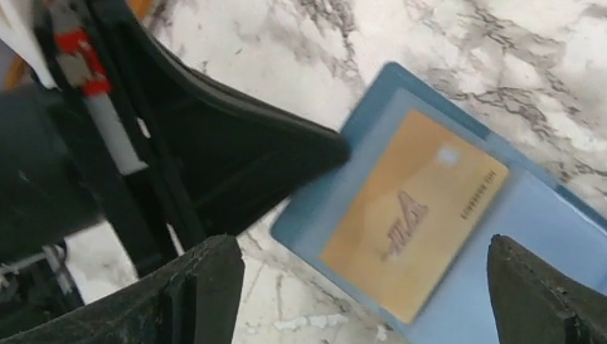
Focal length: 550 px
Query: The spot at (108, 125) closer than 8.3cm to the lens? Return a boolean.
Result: false
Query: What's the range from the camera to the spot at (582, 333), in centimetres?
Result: The camera sees the spot at (582, 333) at a depth of 7.5cm.
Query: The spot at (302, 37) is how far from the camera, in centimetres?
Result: The spot at (302, 37) is at a depth of 34.7cm.
